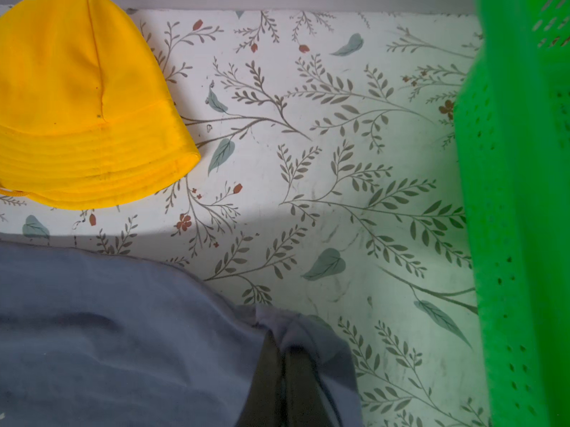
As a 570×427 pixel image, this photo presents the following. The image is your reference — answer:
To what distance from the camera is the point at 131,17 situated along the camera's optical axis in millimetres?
226

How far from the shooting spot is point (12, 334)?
18.3 centimetres

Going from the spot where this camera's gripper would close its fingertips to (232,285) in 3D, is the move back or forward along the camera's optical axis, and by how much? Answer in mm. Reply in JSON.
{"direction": "forward", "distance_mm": 88}

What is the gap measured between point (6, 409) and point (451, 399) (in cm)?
30.7

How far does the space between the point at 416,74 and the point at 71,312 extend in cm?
32.4

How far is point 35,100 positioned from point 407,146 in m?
0.31

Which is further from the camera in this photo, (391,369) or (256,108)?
(256,108)

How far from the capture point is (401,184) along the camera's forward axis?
17.6 centimetres

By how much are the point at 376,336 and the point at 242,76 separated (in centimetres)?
21.9

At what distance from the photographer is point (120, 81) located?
199 millimetres

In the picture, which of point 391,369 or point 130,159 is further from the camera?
point 130,159

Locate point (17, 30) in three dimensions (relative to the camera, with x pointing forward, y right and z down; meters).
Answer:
(0.205, -0.235, -0.151)

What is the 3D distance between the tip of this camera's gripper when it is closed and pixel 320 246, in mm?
91

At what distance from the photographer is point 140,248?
7.76 inches

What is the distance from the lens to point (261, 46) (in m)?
0.21

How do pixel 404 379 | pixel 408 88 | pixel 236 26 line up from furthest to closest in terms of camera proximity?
pixel 236 26 → pixel 408 88 → pixel 404 379

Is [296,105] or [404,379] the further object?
[296,105]

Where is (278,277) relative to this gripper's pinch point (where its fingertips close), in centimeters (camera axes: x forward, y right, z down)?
(8.5, -0.4, -0.3)

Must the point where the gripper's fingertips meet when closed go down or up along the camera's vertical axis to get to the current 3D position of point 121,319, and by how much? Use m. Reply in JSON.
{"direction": "down", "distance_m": 0.027}

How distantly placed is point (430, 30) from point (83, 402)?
369 millimetres

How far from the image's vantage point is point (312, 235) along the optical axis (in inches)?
7.11

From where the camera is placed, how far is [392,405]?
159mm

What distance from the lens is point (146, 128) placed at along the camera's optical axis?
0.19 metres

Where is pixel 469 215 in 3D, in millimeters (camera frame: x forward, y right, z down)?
(159, 122, 1)

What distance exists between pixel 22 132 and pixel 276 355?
28.8 centimetres

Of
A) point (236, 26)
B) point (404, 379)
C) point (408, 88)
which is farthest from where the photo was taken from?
point (236, 26)

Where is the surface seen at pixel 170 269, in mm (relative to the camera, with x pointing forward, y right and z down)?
(182, -87, 40)
